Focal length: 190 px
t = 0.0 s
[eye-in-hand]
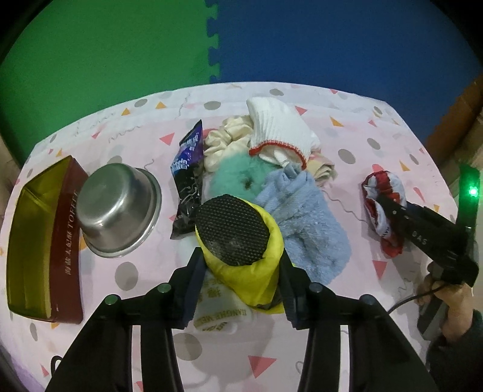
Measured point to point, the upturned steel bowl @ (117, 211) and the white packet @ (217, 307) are 13.5 cm apart.
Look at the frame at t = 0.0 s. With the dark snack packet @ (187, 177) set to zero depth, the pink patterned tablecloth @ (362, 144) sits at 9.1 cm.
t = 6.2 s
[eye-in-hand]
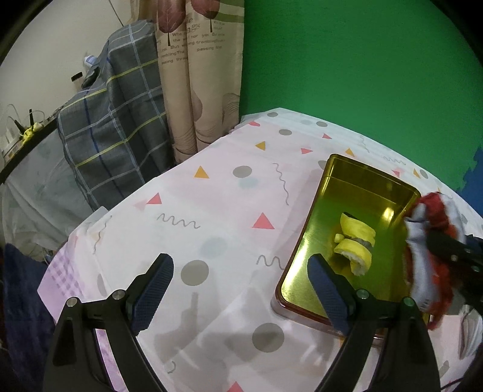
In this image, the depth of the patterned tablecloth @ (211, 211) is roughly 25.2 cm.
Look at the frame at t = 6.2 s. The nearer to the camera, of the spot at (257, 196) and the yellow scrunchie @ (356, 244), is the yellow scrunchie @ (356, 244).
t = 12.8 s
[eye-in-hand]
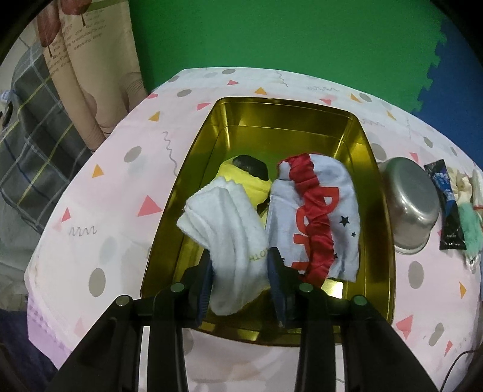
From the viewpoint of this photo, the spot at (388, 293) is 9.0 cm away.
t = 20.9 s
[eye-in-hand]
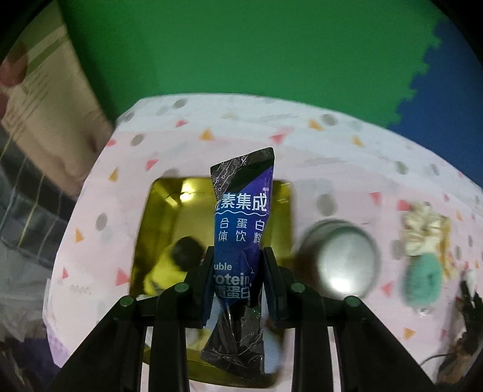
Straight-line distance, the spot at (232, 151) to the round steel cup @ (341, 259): 21.8 cm.
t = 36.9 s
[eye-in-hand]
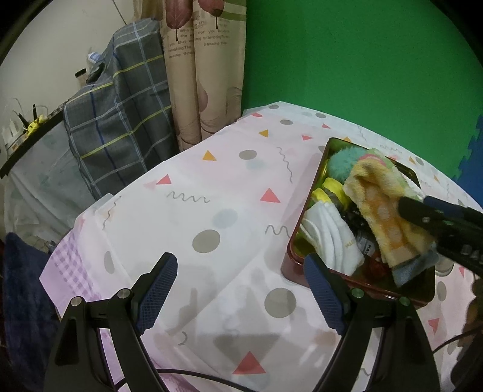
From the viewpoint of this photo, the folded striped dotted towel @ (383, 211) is 13.5 cm away.
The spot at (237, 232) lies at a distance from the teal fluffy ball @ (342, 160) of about 17.2 cm.
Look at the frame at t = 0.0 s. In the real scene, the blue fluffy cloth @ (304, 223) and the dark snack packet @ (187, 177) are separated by 12.0 cm, point to point.
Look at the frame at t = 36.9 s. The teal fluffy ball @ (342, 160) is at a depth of 22.3 cm.
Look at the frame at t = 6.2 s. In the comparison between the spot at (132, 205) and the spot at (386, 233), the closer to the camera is the spot at (386, 233).
